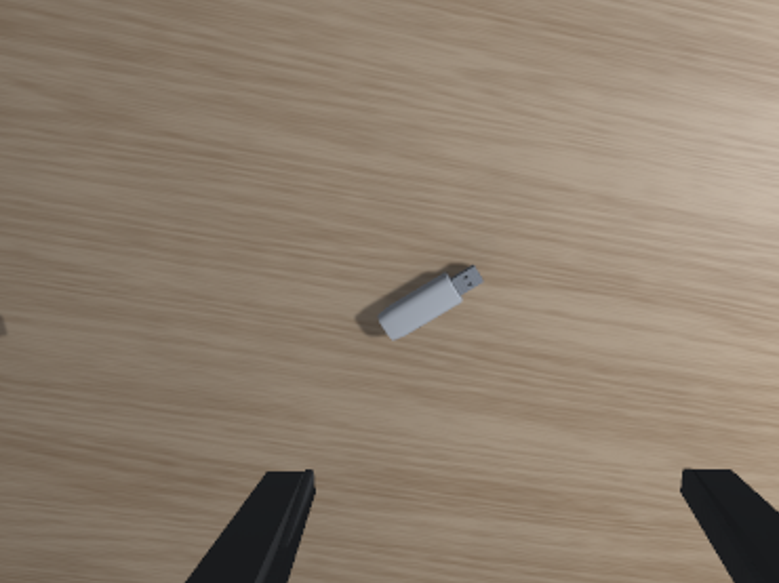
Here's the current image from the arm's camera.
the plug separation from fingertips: 14.5 cm
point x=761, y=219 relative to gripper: right by 13.1 cm, up by 1.5 cm, forward by 16.5 cm
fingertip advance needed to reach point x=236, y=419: 14.7 cm
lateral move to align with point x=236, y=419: left by 10.5 cm
